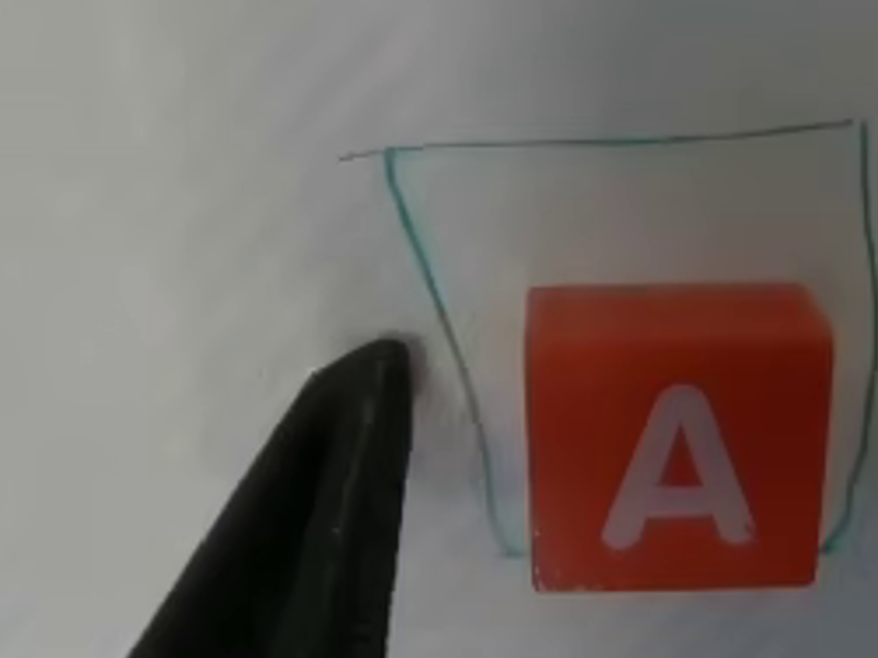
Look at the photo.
1. Across, is the block bigger than 10mm?
A: Yes
B: No
A
2. Give the depth of the block relative to the camera.
A: 109mm
B: 68mm
A
